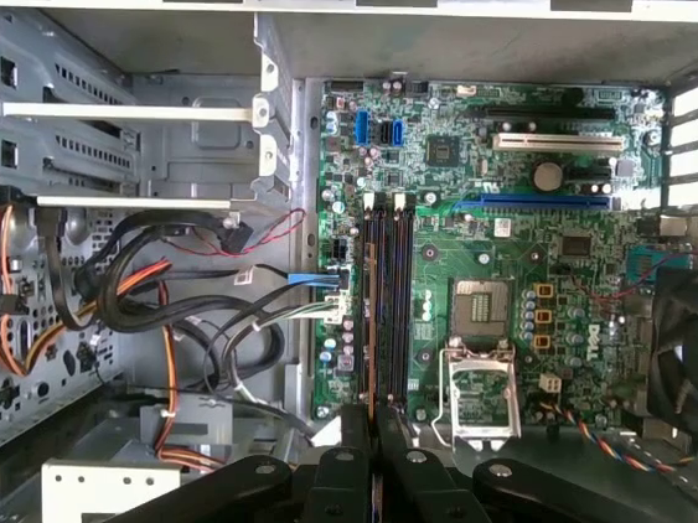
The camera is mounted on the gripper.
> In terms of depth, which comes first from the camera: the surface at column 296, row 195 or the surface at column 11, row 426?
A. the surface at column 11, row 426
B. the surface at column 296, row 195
A
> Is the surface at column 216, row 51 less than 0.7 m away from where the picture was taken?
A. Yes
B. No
A
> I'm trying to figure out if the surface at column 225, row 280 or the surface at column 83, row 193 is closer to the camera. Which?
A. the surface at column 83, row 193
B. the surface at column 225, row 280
A
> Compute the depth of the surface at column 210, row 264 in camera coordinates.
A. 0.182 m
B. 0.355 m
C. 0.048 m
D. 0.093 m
B
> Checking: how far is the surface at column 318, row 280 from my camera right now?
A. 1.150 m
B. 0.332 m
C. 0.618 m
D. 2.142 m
B
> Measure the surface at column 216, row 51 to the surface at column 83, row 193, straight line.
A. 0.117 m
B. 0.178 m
A
